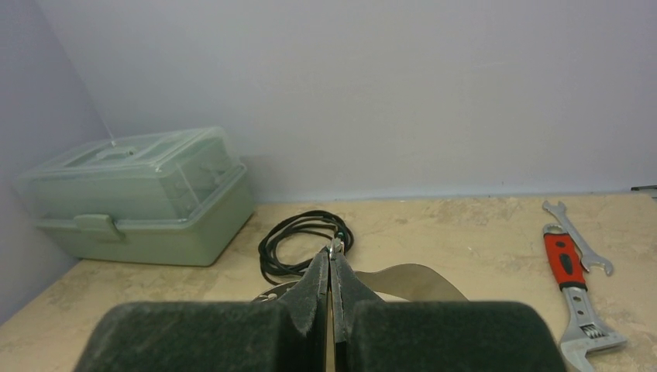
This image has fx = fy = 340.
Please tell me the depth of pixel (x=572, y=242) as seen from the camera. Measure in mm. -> 481 mm
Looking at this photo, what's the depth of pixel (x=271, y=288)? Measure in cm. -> 54.0 cm
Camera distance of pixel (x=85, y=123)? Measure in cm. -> 80.7 cm
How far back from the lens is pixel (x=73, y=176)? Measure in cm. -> 60.5 cm
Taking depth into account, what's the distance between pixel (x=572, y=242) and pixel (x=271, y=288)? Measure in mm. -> 456 mm
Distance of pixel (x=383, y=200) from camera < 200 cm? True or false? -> True
